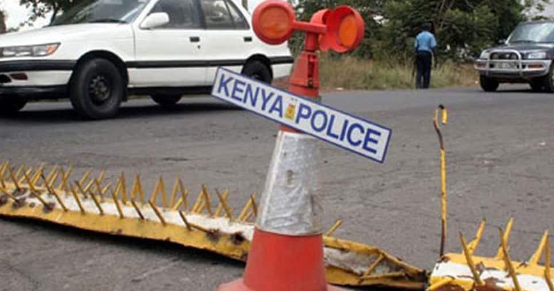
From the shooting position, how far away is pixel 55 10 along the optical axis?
93.5 feet

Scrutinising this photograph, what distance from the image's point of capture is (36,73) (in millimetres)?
7813

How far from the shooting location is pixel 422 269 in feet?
9.88

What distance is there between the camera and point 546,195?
4.71 meters

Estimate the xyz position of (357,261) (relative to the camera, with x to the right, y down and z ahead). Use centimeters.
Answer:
(32, 46, 292)

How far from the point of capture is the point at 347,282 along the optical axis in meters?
2.91

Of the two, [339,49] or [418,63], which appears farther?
[418,63]

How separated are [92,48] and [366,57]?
942 inches

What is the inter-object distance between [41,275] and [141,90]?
598cm

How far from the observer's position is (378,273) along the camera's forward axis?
2.88 metres

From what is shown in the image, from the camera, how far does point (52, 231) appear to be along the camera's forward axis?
3.65m

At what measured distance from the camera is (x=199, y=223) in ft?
10.7

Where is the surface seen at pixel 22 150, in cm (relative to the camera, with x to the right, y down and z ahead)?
(-218, 4, 634)

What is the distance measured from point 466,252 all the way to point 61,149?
460cm

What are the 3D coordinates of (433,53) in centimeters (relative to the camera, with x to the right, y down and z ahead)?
(464, -272, 2189)

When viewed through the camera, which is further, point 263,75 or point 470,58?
point 470,58

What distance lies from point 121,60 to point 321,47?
6291mm

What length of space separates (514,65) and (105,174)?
13.3 m

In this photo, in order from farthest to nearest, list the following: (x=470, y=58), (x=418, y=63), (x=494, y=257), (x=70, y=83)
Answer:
(x=470, y=58) → (x=418, y=63) → (x=70, y=83) → (x=494, y=257)

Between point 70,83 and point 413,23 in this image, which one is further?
point 413,23

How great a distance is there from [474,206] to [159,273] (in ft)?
6.98

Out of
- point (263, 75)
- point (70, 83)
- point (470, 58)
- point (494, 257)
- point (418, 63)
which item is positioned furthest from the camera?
point (470, 58)

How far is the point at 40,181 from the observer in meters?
4.89
